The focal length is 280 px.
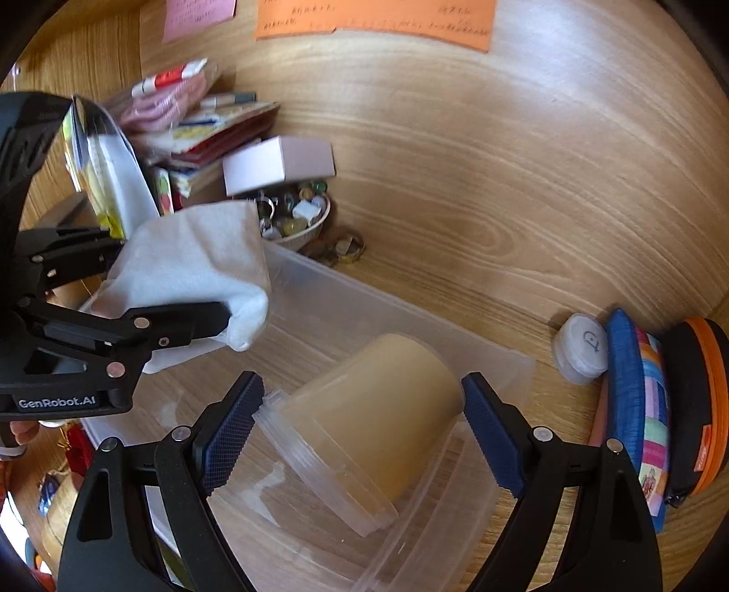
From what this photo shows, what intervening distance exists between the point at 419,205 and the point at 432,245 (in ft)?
0.135

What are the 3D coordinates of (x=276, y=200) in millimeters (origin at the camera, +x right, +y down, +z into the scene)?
(-71, -87, 220)

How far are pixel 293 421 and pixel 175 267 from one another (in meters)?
0.090

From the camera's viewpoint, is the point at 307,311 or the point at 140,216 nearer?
the point at 307,311

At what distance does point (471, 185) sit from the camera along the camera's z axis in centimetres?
19.9

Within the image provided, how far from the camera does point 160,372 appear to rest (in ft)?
0.585

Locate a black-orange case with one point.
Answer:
[702,396]

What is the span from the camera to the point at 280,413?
3.33 inches

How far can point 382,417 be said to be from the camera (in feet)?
0.283

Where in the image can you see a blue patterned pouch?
(628, 401)

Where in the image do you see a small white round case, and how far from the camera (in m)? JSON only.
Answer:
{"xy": [581, 348], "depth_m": 0.191}

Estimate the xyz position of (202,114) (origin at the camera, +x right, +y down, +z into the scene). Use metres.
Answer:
(-0.140, -0.168, 0.179)

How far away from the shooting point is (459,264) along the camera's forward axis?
252mm

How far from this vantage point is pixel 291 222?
21.8 cm

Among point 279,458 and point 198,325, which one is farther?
point 279,458

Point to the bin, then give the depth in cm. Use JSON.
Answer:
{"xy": [364, 296], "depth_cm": 15.3}

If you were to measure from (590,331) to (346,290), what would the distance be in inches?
9.08

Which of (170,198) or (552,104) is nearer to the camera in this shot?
(552,104)

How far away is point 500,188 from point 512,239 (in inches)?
1.82

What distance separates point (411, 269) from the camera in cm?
27.6

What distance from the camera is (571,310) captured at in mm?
219
